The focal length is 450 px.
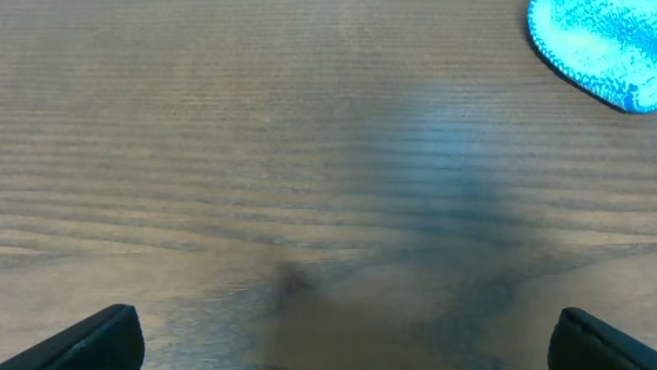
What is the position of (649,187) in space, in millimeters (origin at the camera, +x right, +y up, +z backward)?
(140, -1, -189)

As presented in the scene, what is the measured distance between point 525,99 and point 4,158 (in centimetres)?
25.5

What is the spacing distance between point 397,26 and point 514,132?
86mm

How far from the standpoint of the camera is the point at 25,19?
262mm

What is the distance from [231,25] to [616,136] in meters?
0.205

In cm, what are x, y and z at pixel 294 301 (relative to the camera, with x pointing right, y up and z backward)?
(-1.3, -4.6, -17.9)

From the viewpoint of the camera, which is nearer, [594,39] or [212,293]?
[212,293]

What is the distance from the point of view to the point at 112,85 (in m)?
0.234

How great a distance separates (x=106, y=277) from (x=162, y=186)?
4.5 cm

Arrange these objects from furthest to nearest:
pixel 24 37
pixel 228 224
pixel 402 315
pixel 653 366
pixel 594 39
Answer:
pixel 24 37
pixel 594 39
pixel 228 224
pixel 402 315
pixel 653 366

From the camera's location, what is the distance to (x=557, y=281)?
0.573 feet

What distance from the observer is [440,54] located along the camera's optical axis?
0.754ft

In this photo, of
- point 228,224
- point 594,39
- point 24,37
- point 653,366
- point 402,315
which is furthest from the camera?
point 24,37

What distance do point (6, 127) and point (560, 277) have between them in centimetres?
26.8

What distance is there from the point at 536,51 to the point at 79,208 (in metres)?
0.236

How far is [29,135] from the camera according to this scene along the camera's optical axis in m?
0.223

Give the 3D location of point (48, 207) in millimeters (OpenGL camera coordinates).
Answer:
(-127, -10, -205)

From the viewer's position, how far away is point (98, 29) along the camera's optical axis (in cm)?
25.4

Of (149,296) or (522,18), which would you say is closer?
(149,296)

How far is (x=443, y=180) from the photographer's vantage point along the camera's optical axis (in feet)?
0.648

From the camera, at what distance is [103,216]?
7.90 inches

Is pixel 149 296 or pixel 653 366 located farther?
pixel 149 296

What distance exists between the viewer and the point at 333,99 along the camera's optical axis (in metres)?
0.221
